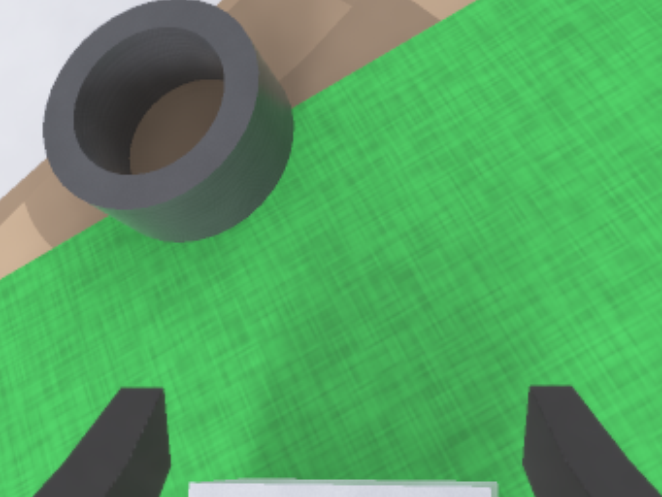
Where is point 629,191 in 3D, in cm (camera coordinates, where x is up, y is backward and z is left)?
(2.4, -27.8, -12.7)

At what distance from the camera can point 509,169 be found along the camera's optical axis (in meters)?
0.295

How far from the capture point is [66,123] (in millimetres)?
310

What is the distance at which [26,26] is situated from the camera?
144.1cm

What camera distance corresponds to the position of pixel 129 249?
0.338 m

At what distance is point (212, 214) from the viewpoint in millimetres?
307

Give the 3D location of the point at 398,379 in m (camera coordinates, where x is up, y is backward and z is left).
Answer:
(-0.055, -0.283, -0.029)

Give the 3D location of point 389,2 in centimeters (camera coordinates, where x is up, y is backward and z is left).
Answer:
(12.9, -34.0, -3.0)

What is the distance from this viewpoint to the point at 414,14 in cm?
33.3

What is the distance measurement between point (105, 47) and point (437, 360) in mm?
213

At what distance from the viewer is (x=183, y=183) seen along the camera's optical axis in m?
0.283

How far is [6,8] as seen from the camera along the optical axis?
147.4cm

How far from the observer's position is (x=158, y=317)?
32.2 cm

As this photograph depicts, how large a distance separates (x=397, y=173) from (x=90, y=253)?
0.531 feet
